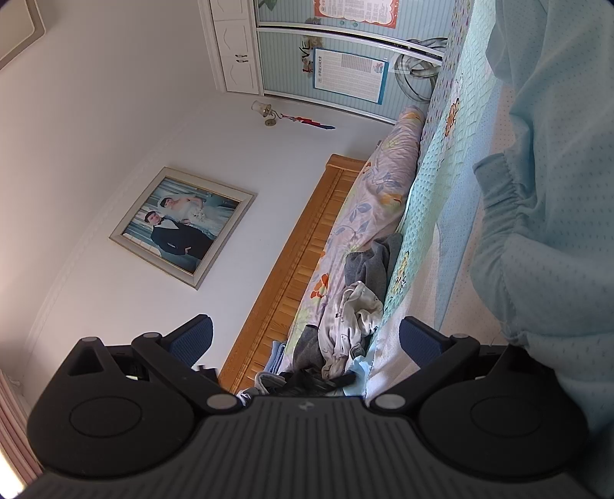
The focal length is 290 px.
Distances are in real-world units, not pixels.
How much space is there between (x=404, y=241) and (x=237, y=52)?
2.497 m

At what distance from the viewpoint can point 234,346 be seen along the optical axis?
127.9 centimetres

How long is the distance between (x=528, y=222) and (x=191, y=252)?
1802 mm

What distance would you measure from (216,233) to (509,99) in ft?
5.834

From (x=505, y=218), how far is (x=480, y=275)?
0.029 meters

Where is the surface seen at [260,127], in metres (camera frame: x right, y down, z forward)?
(-0.398, -1.037, 2.247)

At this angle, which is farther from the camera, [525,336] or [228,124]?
[228,124]

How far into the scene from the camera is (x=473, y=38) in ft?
0.966

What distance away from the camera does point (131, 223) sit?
180.2 cm

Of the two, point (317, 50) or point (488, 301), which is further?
point (317, 50)

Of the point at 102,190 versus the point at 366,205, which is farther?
the point at 102,190

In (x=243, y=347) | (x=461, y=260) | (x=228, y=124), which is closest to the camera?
(x=461, y=260)

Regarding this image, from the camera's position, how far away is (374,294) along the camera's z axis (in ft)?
2.069

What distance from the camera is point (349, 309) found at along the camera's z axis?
58.4 cm

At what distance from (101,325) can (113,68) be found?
179.5 cm

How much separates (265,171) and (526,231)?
2030 millimetres

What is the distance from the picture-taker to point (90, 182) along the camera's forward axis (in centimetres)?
166.3

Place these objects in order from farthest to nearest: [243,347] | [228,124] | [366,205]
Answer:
[228,124] > [243,347] > [366,205]

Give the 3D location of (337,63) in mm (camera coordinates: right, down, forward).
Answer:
(238, -1506, 1963)

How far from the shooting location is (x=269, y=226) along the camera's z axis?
5.844 feet

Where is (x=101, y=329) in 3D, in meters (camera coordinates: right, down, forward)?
(-1.326, 0.509, 1.449)

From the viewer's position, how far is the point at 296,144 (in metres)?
2.132

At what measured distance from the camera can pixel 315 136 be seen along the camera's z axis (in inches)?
85.72
